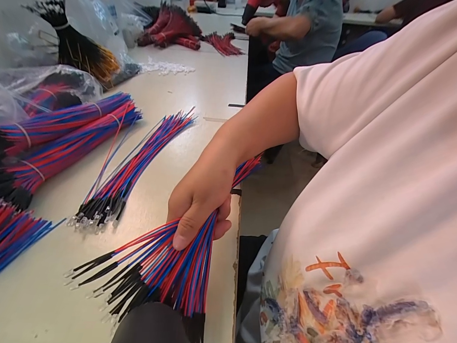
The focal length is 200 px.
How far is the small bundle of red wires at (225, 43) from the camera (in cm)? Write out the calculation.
Opposite edges: (201, 37), (243, 53)
Real size ~ 20.6 cm
Size in pixels = sqrt((243 - 201)**2 + (53 - 37)**2) = 45 px
Depth = focal length * real size / size in pixels = 200 * 20.6 / 45 = 91.6 cm
